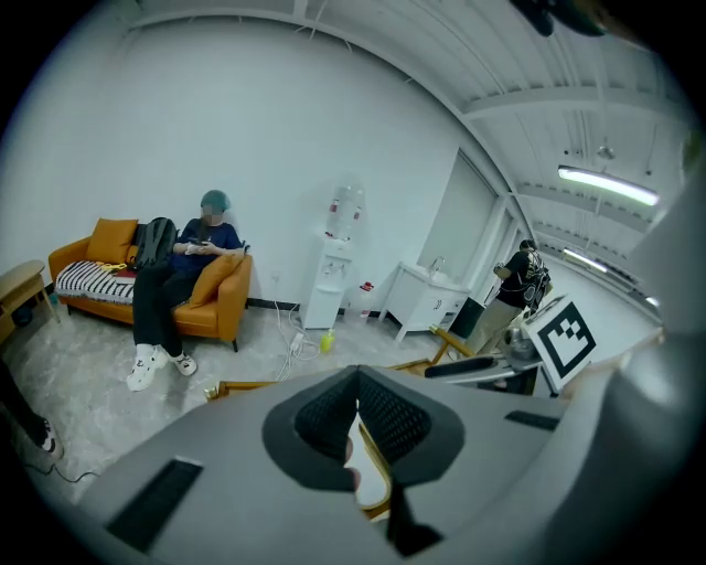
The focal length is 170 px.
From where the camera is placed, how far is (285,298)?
1.575m

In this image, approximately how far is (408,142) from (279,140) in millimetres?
1189

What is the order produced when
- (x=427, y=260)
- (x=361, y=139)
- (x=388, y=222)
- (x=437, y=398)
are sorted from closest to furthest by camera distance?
1. (x=437, y=398)
2. (x=361, y=139)
3. (x=388, y=222)
4. (x=427, y=260)

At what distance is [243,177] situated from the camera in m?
1.022

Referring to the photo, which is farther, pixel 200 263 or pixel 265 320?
pixel 265 320

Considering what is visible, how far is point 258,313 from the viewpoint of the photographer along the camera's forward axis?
4.660ft

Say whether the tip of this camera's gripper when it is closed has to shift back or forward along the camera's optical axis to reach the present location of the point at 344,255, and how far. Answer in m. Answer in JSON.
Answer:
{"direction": "forward", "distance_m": 1.196}

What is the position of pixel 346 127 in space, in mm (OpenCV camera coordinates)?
(-42, -1308, 1099)

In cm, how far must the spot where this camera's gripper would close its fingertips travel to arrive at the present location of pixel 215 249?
120.3

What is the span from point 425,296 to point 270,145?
1896 mm

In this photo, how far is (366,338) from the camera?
5.395 feet

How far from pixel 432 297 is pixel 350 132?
1.731 metres

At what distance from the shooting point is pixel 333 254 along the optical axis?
1266mm

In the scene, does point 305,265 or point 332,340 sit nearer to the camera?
point 332,340

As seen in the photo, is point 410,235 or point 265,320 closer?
point 265,320

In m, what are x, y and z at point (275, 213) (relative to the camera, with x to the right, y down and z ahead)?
(-0.626, -0.566, 1.234)

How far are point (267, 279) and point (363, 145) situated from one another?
1.485m

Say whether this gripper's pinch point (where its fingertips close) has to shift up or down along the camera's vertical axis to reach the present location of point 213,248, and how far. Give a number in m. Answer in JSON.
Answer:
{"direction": "up", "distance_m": 0.271}

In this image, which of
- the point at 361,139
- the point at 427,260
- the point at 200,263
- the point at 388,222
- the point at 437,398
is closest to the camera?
the point at 437,398

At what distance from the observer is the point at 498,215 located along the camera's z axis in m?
2.201

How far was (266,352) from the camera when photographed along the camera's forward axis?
1083mm

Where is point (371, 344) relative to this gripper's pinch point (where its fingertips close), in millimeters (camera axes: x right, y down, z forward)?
(181, 560, 1463)

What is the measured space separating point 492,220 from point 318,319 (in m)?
3.200

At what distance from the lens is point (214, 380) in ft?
2.378

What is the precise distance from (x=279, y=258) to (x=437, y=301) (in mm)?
1651

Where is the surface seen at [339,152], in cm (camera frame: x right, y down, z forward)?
(-10.6, -108.6, 118.3)

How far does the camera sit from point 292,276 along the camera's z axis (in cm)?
150.9
